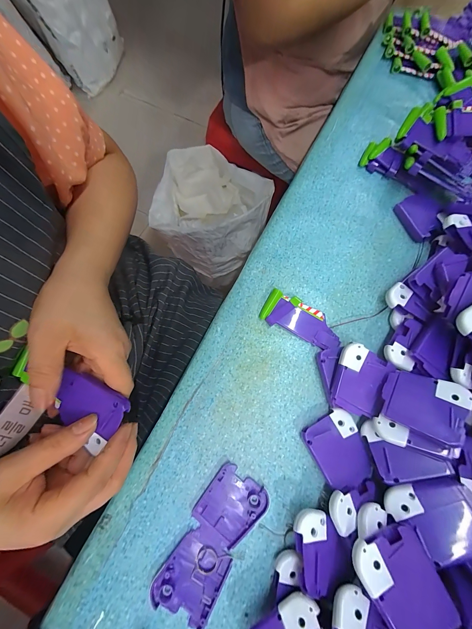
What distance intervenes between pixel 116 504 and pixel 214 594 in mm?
114

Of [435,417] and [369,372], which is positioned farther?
[369,372]

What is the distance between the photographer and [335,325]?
11.06 inches

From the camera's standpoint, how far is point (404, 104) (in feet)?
1.200

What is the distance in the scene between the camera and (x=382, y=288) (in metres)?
0.293

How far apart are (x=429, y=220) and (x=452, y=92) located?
163 millimetres

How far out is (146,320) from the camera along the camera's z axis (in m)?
0.371

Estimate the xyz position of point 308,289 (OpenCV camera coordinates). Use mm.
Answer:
(84, -29, 295)

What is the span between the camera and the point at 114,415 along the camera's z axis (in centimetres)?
20.8

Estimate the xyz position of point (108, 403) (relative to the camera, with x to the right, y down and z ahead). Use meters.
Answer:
(-0.105, 0.073, 0.210)

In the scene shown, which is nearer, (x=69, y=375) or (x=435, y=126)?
(x=69, y=375)

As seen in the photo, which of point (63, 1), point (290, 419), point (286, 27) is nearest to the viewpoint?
point (290, 419)

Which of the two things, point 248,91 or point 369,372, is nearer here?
point 369,372

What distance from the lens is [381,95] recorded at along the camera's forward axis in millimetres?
375

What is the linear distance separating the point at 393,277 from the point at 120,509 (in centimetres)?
37.5

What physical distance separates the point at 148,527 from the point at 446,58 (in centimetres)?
68.3

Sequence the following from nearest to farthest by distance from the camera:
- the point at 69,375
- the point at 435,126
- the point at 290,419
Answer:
the point at 69,375 → the point at 290,419 → the point at 435,126

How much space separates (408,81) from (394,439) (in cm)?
50.0

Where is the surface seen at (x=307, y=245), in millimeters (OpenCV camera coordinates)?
(88, -85, 311)

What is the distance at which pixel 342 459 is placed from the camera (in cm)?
23.6

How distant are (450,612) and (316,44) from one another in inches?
28.52

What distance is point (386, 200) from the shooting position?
326 mm

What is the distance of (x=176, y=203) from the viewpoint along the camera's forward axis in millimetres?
776
